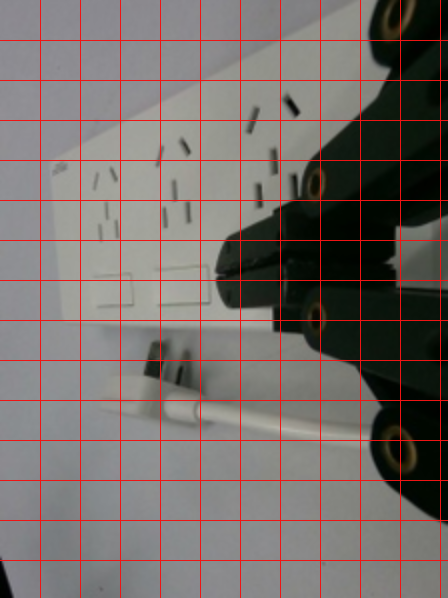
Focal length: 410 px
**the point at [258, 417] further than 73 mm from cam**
Yes

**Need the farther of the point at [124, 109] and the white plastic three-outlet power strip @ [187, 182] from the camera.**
The point at [124, 109] lies farther out.

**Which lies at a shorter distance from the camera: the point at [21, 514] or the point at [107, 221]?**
The closer one is the point at [107, 221].

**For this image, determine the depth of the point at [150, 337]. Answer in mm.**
It's 204 mm away.

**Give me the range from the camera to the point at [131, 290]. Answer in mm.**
171 mm or so.

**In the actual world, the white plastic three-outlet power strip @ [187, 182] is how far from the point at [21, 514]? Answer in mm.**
Roughly 327 mm in a straight line.

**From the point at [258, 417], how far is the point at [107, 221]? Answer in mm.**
Roughly 107 mm in a straight line.

